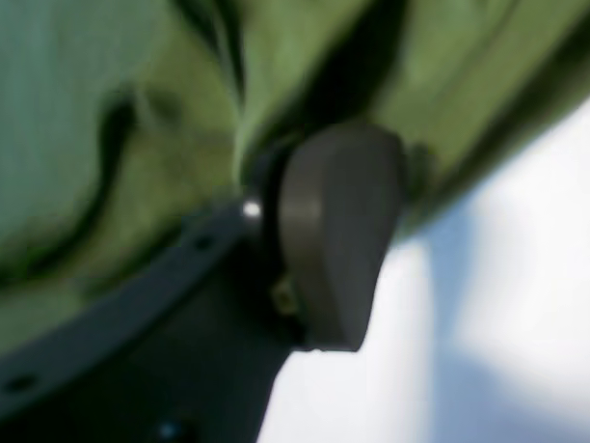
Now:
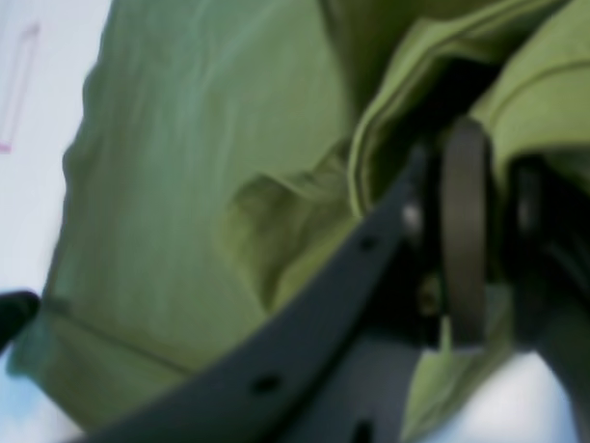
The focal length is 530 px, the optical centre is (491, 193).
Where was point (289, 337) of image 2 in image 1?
on the gripper
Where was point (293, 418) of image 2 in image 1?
on the gripper
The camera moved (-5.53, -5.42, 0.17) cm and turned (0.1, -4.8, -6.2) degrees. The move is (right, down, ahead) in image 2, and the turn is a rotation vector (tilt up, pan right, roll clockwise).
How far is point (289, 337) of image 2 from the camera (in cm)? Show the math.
Match in image 1: it moves with the camera, so can't triangulate
Estimated depth ≈ 6.4 cm
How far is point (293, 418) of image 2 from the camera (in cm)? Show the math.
Match in image 1: it moves with the camera, so can't triangulate
Estimated depth ≈ 5.3 cm
